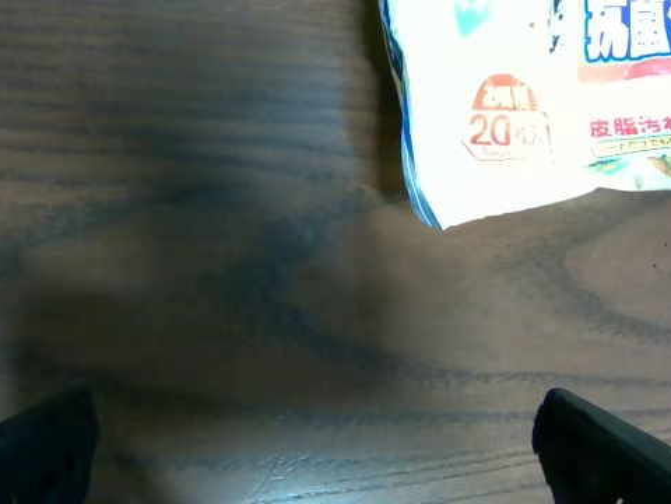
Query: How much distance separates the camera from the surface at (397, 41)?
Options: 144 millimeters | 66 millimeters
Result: 144 millimeters
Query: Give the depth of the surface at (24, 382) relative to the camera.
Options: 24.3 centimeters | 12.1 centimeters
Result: 12.1 centimeters
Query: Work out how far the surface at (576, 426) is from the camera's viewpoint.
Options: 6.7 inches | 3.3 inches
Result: 3.3 inches
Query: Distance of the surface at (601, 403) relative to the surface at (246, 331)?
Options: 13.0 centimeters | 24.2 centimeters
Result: 13.0 centimeters
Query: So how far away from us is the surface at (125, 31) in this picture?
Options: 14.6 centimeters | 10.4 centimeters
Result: 14.6 centimeters
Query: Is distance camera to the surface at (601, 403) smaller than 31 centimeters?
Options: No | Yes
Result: Yes
